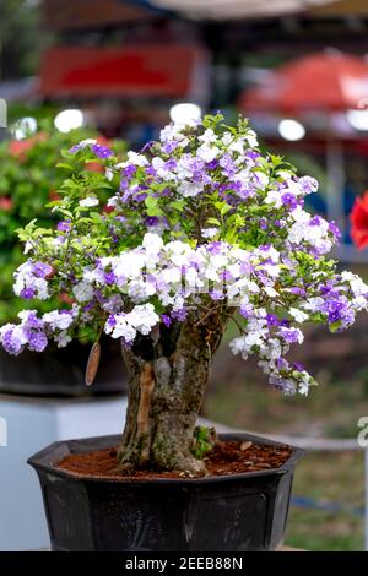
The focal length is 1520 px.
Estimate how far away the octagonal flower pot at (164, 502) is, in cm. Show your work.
Endpoints: (27, 463), (297, 463)
Actual size ≈ 32.4 cm
Size in the image = 297 − 27 = 270 px
Distance = focal length × actual size ÷ size in the image = 1520 × 32.4 ÷ 270 = 182.4 cm
